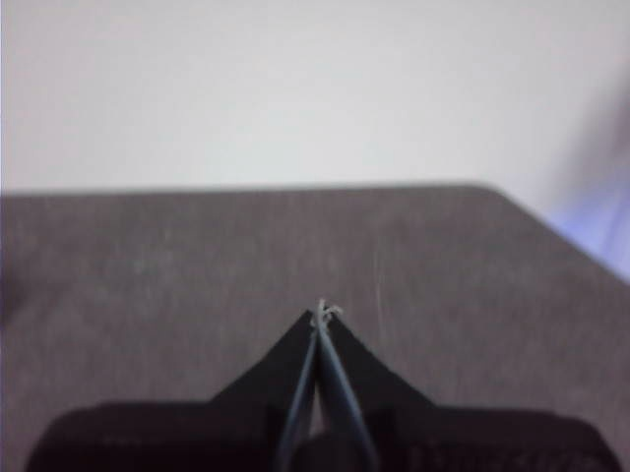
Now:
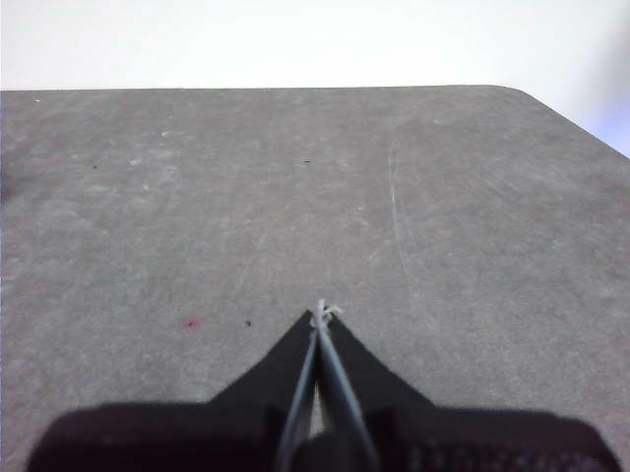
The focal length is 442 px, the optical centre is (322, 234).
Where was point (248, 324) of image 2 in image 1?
hidden
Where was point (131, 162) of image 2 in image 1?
[135, 265]
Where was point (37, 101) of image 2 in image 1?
[48, 206]
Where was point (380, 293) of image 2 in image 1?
hidden
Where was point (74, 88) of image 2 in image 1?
[83, 191]
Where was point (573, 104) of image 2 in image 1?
[543, 198]
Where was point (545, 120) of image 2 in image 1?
[517, 216]
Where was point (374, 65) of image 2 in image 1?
[359, 167]
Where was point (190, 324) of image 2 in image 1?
hidden
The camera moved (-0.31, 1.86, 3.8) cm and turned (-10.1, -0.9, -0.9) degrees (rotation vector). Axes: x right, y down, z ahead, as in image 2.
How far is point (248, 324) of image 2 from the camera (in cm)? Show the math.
In image 1: hidden, so can't triangulate
Estimated depth ~ 28.9 cm
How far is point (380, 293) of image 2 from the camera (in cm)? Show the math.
In image 1: hidden, so can't triangulate
Estimated depth ~ 31.8 cm
